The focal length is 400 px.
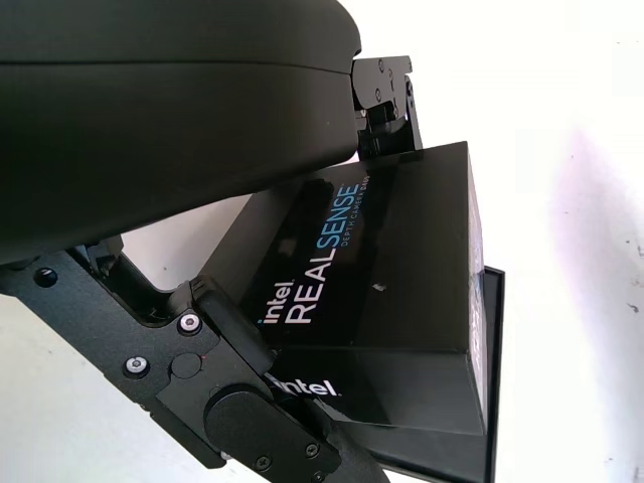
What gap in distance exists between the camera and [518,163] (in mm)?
236

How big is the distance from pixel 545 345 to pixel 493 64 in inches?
6.92

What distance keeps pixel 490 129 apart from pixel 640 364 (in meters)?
0.15

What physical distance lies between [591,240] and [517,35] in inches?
5.71

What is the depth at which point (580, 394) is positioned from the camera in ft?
0.64

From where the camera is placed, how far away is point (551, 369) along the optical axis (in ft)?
0.65

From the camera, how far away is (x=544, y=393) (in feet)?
0.64

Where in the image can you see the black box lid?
(372, 292)

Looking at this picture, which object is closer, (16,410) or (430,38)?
(16,410)

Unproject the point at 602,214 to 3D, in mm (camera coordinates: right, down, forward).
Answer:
(168, -14, 233)

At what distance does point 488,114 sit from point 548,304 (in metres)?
0.12

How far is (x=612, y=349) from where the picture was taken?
0.671 feet

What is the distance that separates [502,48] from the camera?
10.20 inches

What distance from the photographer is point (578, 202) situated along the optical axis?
234mm

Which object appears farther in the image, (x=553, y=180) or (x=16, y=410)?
(x=553, y=180)

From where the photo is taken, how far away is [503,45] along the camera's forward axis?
0.853 ft

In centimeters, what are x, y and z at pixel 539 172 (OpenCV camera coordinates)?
(13.2, -4.0, 23.6)
